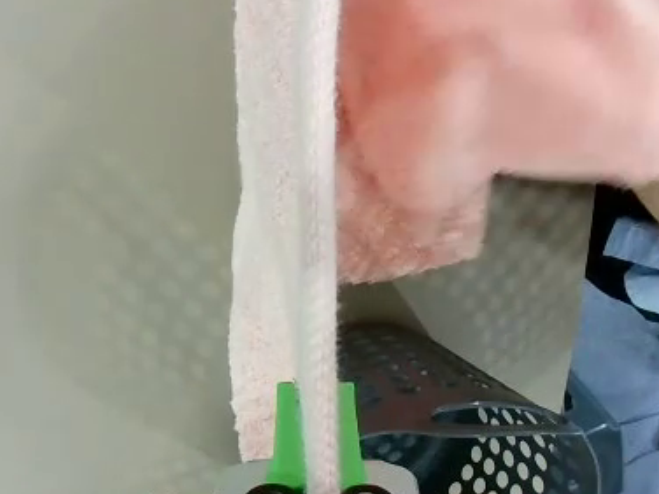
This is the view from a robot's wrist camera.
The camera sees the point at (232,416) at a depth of 514mm.
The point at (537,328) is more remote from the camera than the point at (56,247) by 108mm.
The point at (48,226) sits 446mm from the camera.
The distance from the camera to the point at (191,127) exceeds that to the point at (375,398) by 112mm.
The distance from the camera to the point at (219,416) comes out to 512mm.
